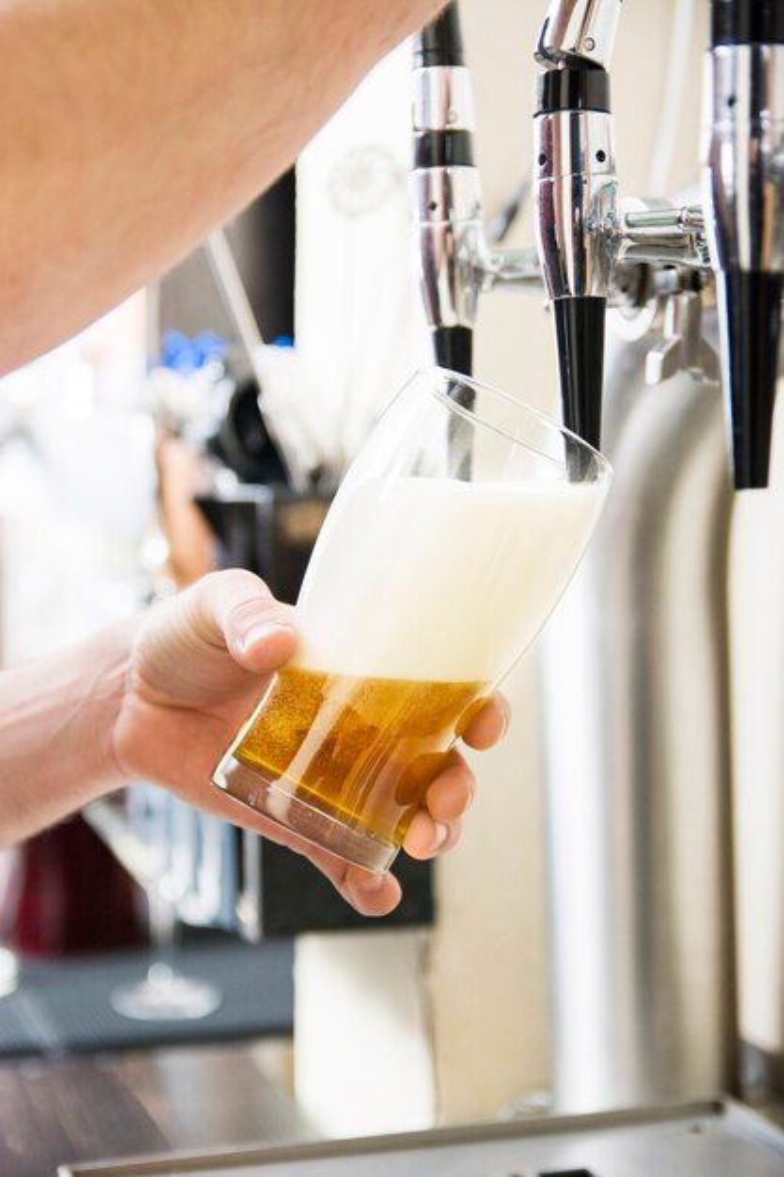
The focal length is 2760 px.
The spot at (653, 429) and the tap nozzle at (576, 228): which is further from the camera?
Answer:
The spot at (653, 429) is deeper.
How far back from the spot at (570, 284) is the spot at (674, 476) along the optical axis?
Answer:
About 330 mm further away.
The beer glass at (412, 610) is how far from the camera?
Answer:
Close to 923 mm.
Tell me the distance from the camera to the spot at (378, 627).
Answer:
About 927 mm from the camera.
Please determine how far apart the tap nozzle at (576, 228) and the beer glass at (412, 610) are.
Answer:
approx 140 mm
